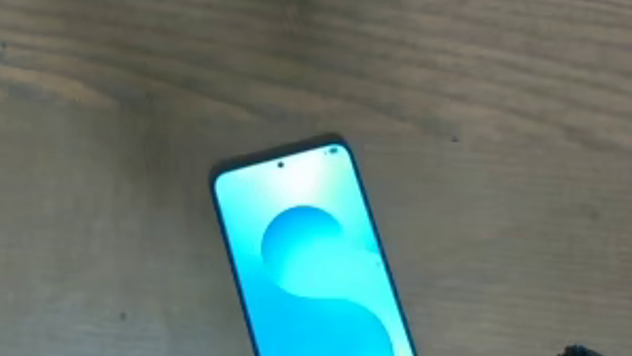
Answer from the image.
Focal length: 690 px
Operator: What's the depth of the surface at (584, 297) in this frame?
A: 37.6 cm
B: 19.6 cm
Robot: A
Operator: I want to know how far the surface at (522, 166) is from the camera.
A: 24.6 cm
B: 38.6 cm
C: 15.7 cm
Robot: B
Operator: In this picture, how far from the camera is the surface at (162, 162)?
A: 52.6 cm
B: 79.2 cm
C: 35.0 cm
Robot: C
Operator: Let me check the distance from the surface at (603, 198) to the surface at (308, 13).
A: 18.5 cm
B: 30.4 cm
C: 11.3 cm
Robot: A
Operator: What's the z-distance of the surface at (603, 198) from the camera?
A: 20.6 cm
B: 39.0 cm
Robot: B
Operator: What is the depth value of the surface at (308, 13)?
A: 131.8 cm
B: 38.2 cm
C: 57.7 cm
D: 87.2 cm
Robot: B
